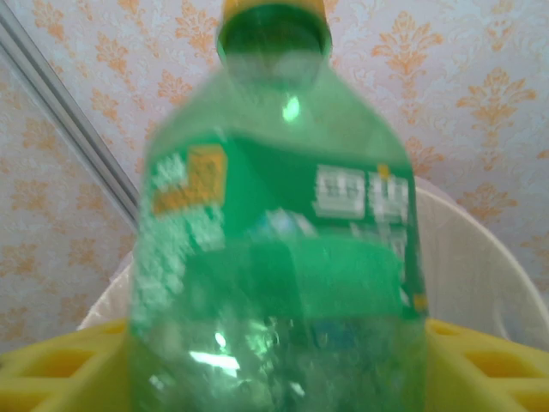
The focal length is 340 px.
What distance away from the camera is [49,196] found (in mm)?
520

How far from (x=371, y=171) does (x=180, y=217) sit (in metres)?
0.035

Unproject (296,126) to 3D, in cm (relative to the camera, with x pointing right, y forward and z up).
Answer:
(0.3, 6.1, 1.4)

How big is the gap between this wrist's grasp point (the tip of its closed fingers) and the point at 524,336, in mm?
127

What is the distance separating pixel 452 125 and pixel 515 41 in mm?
85

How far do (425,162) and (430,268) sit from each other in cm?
16.2

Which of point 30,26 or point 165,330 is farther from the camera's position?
point 30,26

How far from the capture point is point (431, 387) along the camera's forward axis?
72 mm

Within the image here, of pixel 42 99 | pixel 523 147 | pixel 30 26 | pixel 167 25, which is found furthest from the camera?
pixel 42 99

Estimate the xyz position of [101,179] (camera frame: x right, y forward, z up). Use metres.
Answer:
(-0.310, 0.586, 0.041)

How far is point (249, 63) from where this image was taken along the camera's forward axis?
76mm

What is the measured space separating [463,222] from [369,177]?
16.1 centimetres

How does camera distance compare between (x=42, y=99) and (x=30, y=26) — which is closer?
(x=30, y=26)

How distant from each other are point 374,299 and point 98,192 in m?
0.632

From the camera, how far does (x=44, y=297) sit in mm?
518

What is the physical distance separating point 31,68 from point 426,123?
21.02 inches

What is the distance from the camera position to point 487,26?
27.0 cm

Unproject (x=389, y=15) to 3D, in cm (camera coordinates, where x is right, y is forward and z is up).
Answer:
(9.8, 29.1, 16.4)

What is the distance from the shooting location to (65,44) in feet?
1.477

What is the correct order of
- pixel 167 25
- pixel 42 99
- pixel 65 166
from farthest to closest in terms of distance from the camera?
pixel 65 166 → pixel 42 99 → pixel 167 25

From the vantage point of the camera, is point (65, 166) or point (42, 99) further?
point (65, 166)

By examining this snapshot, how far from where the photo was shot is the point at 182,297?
0.053 meters

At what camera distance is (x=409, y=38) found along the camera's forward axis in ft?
0.972

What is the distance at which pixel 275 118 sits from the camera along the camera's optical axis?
0.062 m

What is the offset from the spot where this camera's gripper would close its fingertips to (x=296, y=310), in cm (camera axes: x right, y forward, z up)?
(0.2, -4.2, 1.9)

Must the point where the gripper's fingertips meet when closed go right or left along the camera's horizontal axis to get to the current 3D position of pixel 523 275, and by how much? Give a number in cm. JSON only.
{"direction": "right", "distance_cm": 11.3}

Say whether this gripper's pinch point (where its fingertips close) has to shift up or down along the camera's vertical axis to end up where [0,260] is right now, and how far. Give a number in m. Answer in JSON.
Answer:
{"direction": "down", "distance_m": 0.045}
